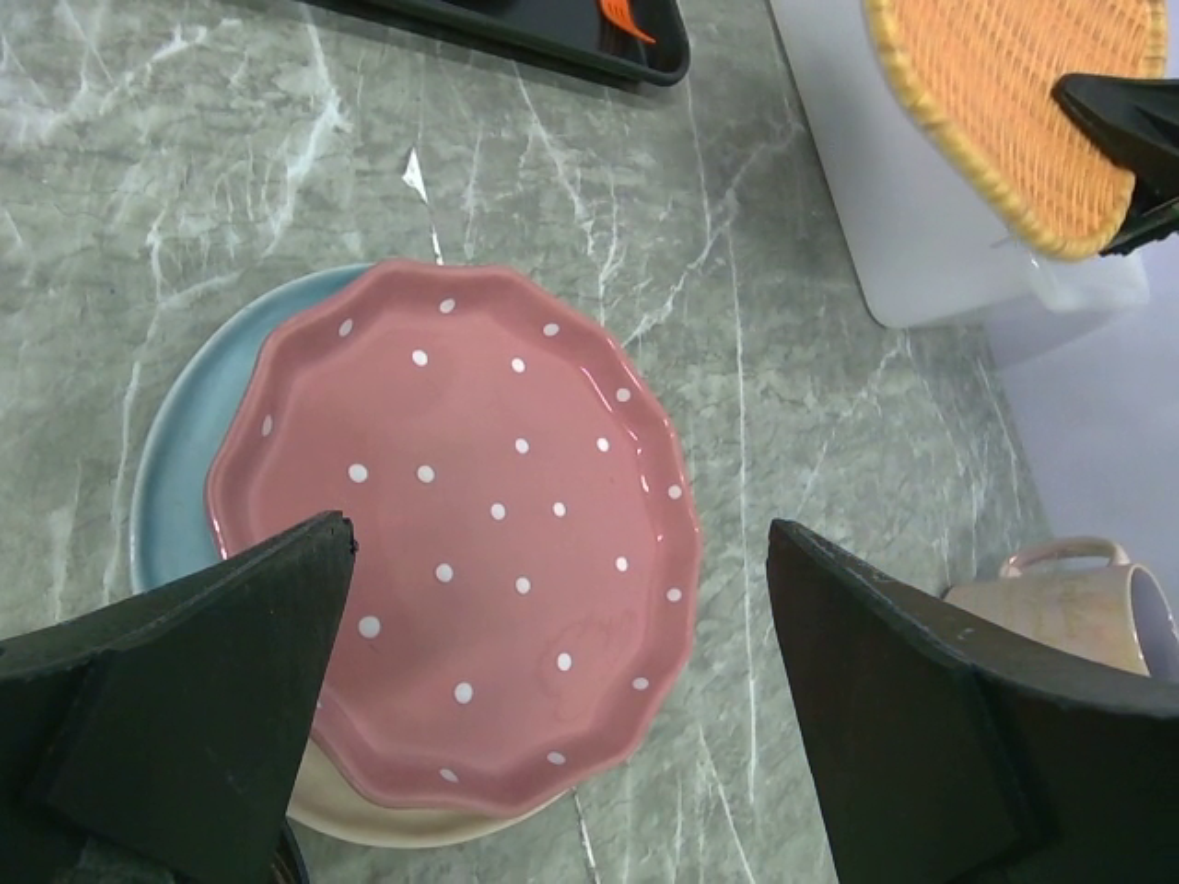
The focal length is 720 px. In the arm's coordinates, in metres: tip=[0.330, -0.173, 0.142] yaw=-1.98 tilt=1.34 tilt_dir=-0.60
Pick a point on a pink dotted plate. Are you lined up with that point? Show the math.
Pink dotted plate: at (439, 404)
Going straight down, the gripper lands at: (333, 611)
Error right in the picture: about 0.021 m
Error up in the picture: about 0.075 m
Picture right, in the arm's axes = (cos(yaw), sin(yaw)) = (cos(-1.98), sin(-1.98)) = (-0.398, -0.917)
Picture up, in the arm's axes = (-sin(yaw), cos(yaw)) = (0.917, -0.398)
Move = error right * picture right + error up * picture up = 0.021 * (-0.398, -0.917) + 0.075 * (0.917, -0.398) = (0.060, -0.049) m
Target = tip + move = (0.330, -0.173) + (0.060, -0.049) = (0.390, -0.222) m
Distance to move = sqrt(0.060^2 + (-0.049)^2) = 0.077 m
Lined up (within 0.02 m)? 0.077 >= 0.02, so no
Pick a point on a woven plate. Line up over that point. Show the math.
Woven plate: at (971, 65)
Going straight down, the gripper lands at: (333, 611)
Error right in the picture: about 0.182 m
Error up in the picture: about 0.233 m
Picture right, in the arm's axes = (cos(yaw), sin(yaw)) = (cos(-1.98), sin(-1.98)) = (-0.398, -0.917)
Picture up, in the arm's axes = (-sin(yaw), cos(yaw)) = (0.917, -0.398)
Move = error right * picture right + error up * picture up = 0.182 * (-0.398, -0.917) + 0.233 * (0.917, -0.398) = (0.141, -0.260) m
Target = tip + move = (0.330, -0.173) + (0.141, -0.260) = (0.471, -0.433) m
Distance to move = sqrt(0.141^2 + (-0.260)^2) = 0.296 m
Lined up to begin with (within 0.02 m)? 0.296 >= 0.02, so no
